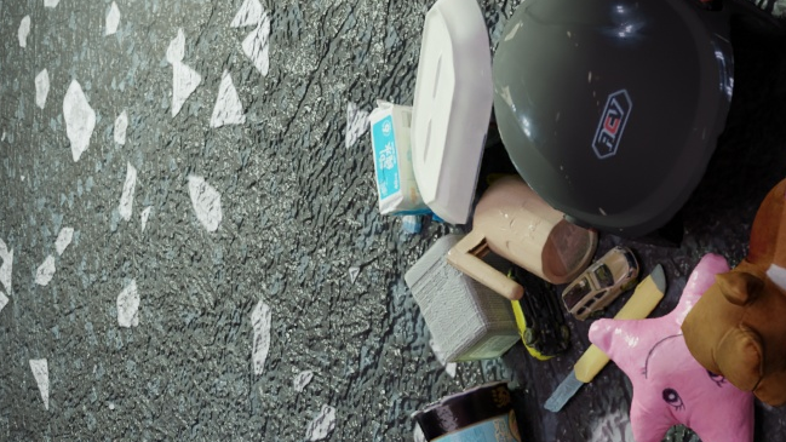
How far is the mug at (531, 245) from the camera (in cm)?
112.2
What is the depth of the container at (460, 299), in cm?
119.2
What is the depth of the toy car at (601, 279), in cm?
109.4
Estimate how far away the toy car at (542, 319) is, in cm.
115.1
